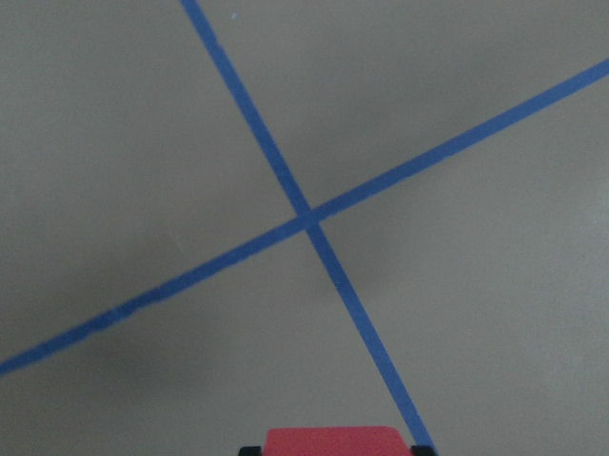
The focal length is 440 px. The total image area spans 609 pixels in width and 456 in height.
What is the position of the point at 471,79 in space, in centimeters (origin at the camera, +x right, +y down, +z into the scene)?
(11.0, -9.9, 29.1)

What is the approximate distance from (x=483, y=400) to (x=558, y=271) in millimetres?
96

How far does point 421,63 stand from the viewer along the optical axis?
0.291 meters

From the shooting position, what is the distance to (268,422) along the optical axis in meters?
0.280

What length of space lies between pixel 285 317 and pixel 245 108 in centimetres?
13.9

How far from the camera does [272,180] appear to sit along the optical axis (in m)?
0.287

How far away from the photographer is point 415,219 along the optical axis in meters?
0.287

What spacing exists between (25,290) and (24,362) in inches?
1.81

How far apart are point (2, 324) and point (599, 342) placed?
1.258ft

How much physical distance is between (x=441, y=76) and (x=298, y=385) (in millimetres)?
221

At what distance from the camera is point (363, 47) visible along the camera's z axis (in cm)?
29.2

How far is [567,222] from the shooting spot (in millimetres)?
287

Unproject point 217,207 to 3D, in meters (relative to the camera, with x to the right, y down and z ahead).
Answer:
(-0.056, -0.015, 0.287)

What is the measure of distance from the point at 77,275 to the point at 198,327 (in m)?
0.085

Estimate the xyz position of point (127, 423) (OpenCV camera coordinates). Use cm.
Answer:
(-11.2, 12.3, 28.0)

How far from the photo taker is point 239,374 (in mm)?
282

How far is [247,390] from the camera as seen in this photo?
0.922 ft

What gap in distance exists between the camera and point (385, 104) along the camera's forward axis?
290 mm
